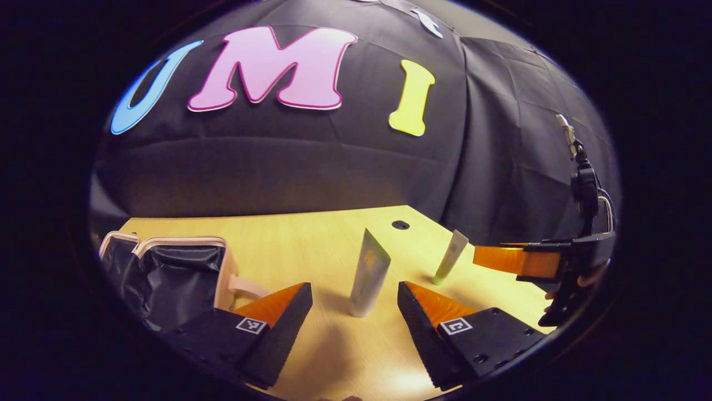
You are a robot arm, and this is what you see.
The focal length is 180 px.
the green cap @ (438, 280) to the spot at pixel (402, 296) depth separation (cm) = 16.3
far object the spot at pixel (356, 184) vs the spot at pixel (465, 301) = spot at pixel (356, 184)
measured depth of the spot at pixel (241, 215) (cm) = 43.1
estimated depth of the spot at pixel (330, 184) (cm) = 48.9
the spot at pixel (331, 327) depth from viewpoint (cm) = 19.4
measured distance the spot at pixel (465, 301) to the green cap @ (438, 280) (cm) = 7.8
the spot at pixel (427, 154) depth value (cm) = 56.9
